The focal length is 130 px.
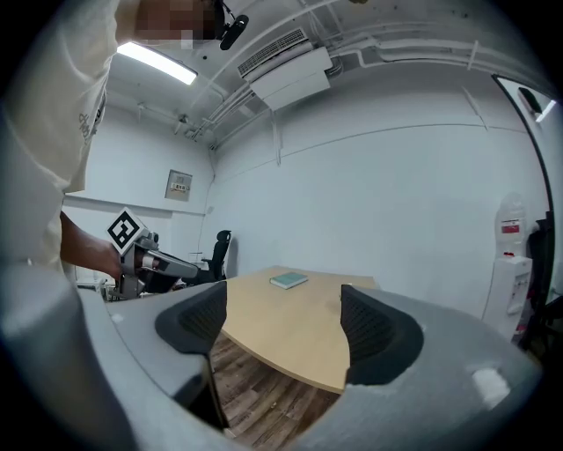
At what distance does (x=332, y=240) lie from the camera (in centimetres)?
117.9

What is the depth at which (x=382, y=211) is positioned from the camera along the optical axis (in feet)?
3.130

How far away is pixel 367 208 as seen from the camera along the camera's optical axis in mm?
1027

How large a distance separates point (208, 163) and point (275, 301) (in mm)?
2942

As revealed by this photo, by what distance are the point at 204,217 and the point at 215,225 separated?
1.283 ft

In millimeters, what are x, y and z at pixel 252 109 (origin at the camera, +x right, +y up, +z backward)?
(-483, 1911, -1817)

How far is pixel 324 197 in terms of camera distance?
126.1cm

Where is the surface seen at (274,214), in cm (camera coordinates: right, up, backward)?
(-8.0, 10.1, -159.0)

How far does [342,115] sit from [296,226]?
1.379 meters

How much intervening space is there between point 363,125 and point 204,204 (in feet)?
9.388

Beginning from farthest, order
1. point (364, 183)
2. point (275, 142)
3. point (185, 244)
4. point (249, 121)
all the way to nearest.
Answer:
point (185, 244)
point (249, 121)
point (275, 142)
point (364, 183)

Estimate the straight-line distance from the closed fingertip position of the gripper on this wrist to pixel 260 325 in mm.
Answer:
489

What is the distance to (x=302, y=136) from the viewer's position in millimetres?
1468

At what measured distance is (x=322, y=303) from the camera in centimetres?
61.4

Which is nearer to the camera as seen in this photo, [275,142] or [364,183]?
[364,183]

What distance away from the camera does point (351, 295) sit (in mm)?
68

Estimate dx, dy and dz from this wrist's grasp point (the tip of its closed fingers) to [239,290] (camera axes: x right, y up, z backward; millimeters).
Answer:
(-256, -371, -657)

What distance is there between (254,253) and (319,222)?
3.149 feet

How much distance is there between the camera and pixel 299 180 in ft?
4.727

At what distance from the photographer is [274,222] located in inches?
62.17

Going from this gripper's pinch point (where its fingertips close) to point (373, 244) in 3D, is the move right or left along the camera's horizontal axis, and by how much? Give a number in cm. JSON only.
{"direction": "right", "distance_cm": 77.4}

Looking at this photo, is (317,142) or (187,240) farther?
(187,240)

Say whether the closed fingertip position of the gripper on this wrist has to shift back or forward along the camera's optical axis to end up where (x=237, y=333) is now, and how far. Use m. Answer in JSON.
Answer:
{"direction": "forward", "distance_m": 0.274}

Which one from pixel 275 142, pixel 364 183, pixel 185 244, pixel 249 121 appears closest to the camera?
pixel 364 183

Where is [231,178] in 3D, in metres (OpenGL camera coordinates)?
(-0.877, 0.784, -2.196)

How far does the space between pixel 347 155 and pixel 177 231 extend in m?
2.832

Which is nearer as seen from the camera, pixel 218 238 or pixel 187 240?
pixel 218 238
